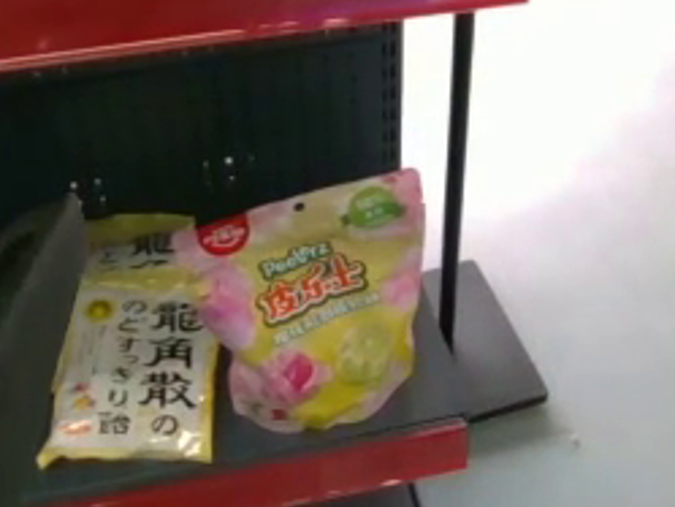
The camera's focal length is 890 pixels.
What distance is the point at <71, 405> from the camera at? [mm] The depth is 691 millimeters.
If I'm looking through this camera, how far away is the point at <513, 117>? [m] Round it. It's about 1.97 meters away.
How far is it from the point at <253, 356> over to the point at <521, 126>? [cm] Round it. I get 144 centimeters.
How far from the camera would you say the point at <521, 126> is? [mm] About 1958 millimeters.
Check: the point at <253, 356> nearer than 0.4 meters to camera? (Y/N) N
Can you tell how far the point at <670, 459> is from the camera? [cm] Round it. 139 centimeters or so.
